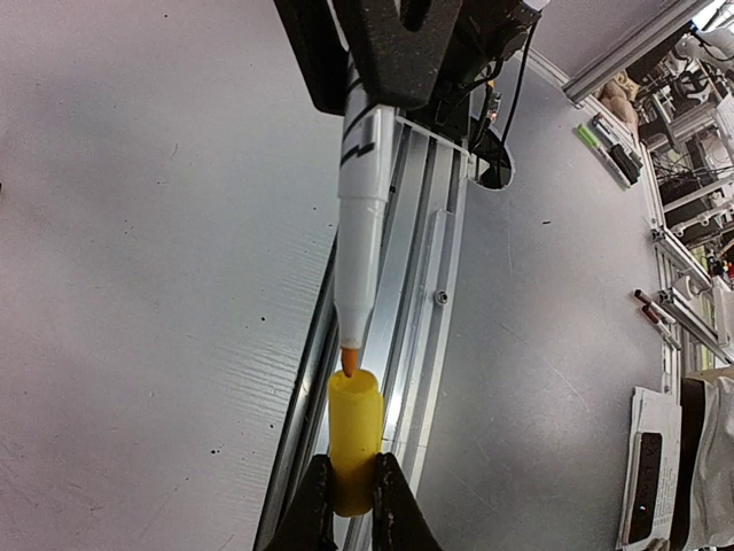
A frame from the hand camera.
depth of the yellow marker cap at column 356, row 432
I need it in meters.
0.080
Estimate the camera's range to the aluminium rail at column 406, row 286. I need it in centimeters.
31.8
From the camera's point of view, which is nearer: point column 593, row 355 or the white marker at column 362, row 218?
white marker at column 362, row 218
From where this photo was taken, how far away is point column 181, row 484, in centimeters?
21.6
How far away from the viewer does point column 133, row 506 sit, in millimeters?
197
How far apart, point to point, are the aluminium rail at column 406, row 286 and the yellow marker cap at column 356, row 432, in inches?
9.5
